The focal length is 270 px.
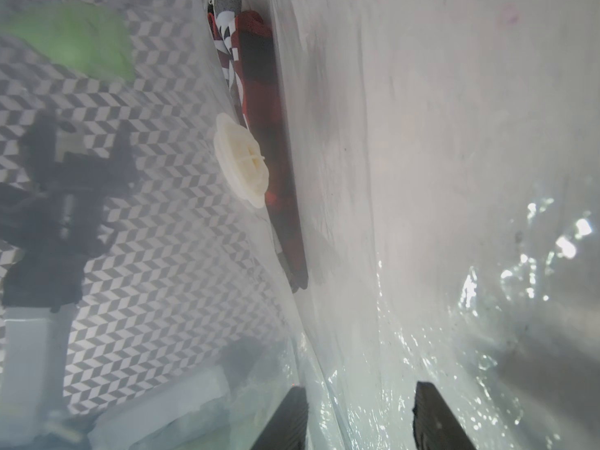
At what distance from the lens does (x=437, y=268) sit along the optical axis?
94mm

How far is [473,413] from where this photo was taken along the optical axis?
0.089m

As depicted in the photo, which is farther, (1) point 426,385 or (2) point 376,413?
(2) point 376,413

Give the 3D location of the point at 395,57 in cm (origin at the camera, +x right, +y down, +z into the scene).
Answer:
(3.4, -5.4, 9.4)

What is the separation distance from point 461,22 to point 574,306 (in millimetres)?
71

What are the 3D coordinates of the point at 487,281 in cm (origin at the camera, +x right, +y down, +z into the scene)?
(5.6, 1.6, 7.5)

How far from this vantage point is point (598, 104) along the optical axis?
45 millimetres

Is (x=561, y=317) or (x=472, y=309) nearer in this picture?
(x=561, y=317)

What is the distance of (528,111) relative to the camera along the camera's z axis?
0.186 ft

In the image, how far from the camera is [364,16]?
107mm

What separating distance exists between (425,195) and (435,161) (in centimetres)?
1.2

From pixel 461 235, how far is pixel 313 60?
0.426ft

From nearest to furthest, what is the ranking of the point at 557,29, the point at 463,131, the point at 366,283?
the point at 557,29, the point at 463,131, the point at 366,283

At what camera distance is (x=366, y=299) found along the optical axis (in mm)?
158

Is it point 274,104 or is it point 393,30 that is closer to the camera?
point 393,30

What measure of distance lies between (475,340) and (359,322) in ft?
0.315

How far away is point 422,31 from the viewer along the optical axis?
8.1 cm

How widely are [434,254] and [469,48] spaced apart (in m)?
0.059

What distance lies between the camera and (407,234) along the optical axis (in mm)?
107

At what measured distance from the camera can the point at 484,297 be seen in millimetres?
77

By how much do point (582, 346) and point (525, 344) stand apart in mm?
14

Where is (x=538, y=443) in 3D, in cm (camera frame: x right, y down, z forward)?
(6.7, 5.8, 6.7)

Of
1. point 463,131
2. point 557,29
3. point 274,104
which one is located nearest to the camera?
point 557,29
